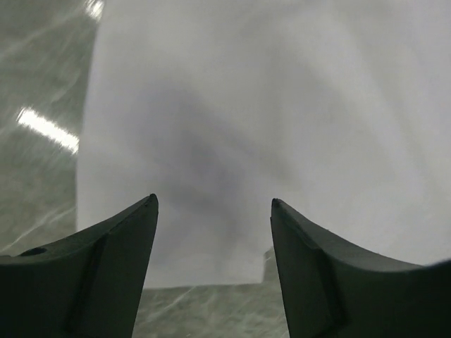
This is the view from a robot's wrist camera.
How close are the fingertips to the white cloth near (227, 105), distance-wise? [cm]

9.9 centimeters.

